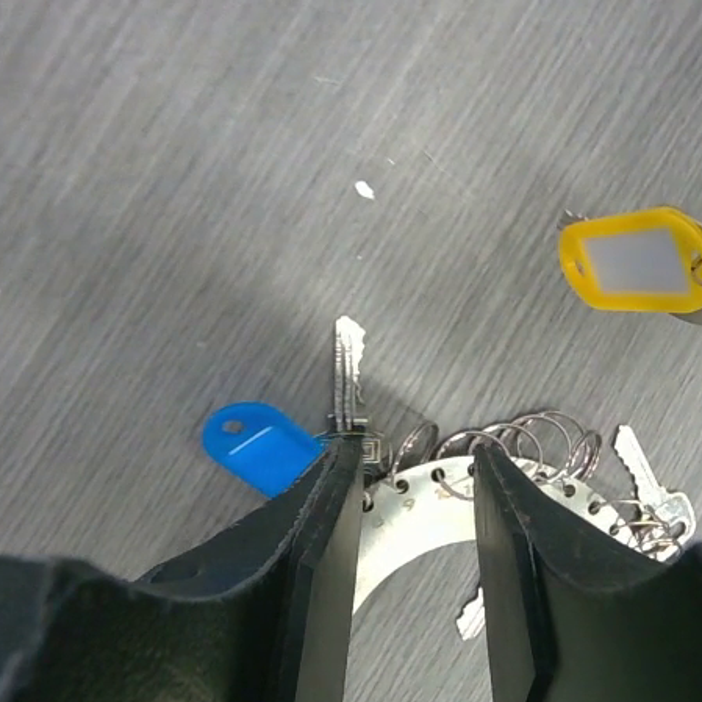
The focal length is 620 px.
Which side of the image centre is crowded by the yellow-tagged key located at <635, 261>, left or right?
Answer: right
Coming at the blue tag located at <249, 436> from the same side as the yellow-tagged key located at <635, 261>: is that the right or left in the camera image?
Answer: right
